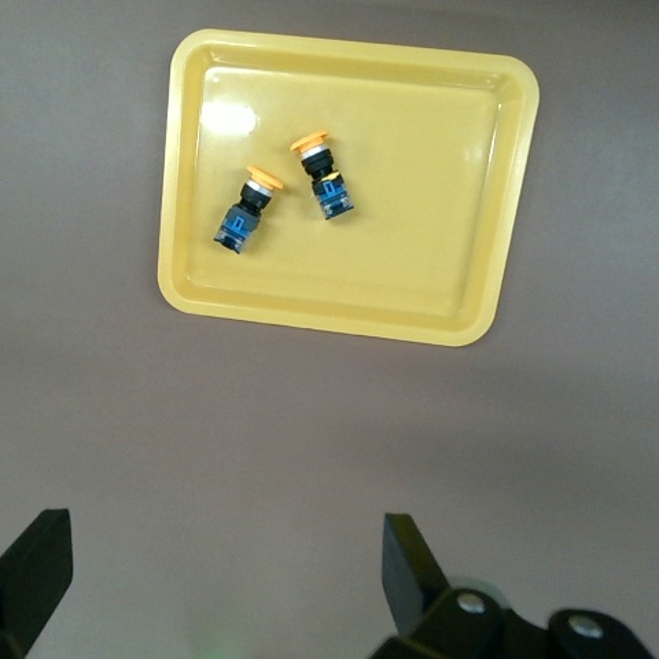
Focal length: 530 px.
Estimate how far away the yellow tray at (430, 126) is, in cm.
50.1
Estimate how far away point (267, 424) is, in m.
0.589
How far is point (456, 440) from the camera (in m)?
0.571
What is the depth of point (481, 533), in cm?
59.1
